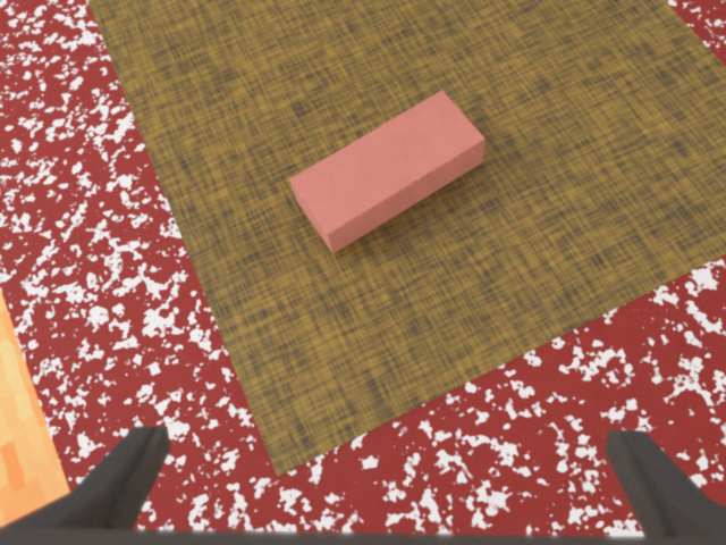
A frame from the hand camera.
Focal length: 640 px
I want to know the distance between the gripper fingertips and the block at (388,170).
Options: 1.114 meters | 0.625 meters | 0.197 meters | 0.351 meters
0.197 meters
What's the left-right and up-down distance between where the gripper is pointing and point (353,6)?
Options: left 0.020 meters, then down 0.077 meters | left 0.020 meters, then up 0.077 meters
left 0.020 meters, then up 0.077 meters
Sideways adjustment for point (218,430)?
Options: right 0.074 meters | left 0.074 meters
left 0.074 meters
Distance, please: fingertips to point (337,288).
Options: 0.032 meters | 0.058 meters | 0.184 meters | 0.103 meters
0.184 meters
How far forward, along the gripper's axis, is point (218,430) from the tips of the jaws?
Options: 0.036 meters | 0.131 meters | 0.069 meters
0.131 meters
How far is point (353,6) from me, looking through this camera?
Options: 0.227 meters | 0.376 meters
0.376 meters
